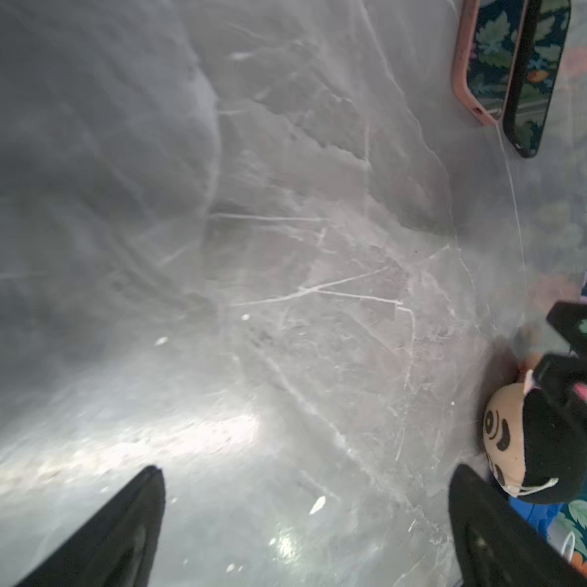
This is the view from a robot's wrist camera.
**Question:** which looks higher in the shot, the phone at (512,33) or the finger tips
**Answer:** The phone at (512,33)

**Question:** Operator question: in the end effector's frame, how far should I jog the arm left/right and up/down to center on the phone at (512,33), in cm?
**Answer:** right: 17.3, up: 15.0

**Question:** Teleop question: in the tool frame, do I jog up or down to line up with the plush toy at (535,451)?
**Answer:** down

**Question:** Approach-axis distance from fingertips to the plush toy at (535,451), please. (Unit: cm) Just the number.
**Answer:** 15.5

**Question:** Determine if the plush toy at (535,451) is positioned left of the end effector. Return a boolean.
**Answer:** False

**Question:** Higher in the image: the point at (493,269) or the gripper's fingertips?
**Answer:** The point at (493,269)

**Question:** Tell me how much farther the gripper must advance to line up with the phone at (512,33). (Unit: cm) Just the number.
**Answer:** 27.1

